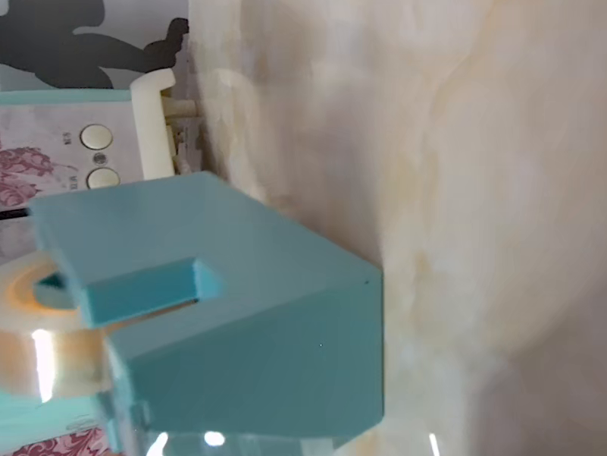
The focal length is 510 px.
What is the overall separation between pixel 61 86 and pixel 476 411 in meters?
0.479

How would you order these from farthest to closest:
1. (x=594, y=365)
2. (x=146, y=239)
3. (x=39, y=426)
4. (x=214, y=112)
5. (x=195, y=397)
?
(x=39, y=426) → (x=214, y=112) → (x=146, y=239) → (x=195, y=397) → (x=594, y=365)

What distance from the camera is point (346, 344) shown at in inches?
5.00

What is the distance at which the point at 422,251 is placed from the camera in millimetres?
109

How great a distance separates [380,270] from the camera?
13.0 centimetres

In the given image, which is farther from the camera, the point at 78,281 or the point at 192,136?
the point at 192,136

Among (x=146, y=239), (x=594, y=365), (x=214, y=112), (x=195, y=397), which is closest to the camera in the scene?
(x=594, y=365)

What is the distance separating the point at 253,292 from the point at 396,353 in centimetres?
3.8

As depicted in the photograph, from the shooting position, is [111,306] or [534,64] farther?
[111,306]

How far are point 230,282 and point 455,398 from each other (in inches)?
2.23

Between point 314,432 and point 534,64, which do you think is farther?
point 314,432

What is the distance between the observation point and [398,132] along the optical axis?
0.112 meters

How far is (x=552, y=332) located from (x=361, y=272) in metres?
0.061

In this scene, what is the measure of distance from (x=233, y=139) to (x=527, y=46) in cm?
23.6

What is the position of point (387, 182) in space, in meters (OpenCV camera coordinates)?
(0.020, -0.010, 0.121)

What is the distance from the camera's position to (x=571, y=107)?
0.062 meters

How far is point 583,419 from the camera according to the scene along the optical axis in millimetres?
68

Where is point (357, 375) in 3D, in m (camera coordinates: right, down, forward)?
(0.014, 0.035, 0.131)

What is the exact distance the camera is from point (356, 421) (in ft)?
0.446

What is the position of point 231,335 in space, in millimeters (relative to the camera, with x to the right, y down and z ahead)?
(-13, 20, 112)

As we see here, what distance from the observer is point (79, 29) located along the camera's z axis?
44.9cm

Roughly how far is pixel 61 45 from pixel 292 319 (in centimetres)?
41.1

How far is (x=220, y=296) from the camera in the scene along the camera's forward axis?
4.80 inches
